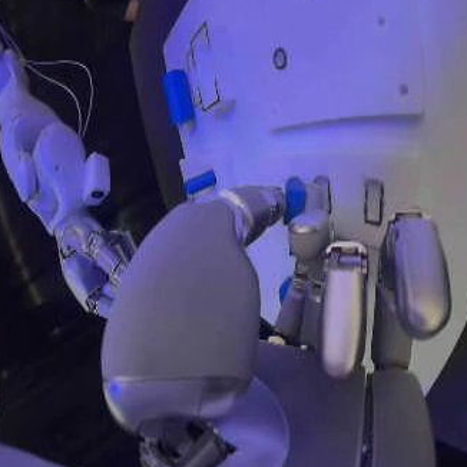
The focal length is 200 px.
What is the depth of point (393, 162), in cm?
8.9
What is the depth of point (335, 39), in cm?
8.3
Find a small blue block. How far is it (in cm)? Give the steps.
Position in the image: (176, 86)
Edge pixels: (174, 70), (183, 122)
Size in the image = √((183 − 174)² + (122 − 70)²) = 53 px
True size ≈ 5.5 cm
Depth = focal length × true size / size in the image = 200 × 5.5 / 53 = 20.8 cm
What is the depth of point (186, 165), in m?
0.265
